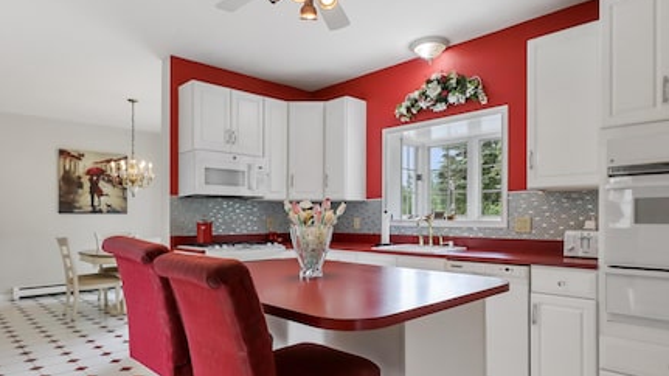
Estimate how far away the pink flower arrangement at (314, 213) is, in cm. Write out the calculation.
Endpoints: (284, 208), (346, 208)
Actual size ≈ 27.8 cm
Apparent size = 346 - 284 = 62 px
Focal length ≈ 450 px
Depth = focal length · actual size / apparent size = 450 · 27.8 / 62 = 201.8 cm
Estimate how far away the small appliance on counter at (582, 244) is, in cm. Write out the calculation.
Endpoints: (563, 244), (597, 244)
Actual size ≈ 22.7 cm
Apparent size = 597 - 563 = 34 px
Depth = focal length · actual size / apparent size = 450 · 22.7 / 34 = 300.4 cm
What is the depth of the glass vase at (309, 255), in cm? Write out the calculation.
Endpoints: (311, 224), (311, 279)
Actual size ≈ 24.6 cm
Apparent size = 279 - 224 = 55 px
Depth = focal length · actual size / apparent size = 450 · 24.6 / 55 = 201.3 cm
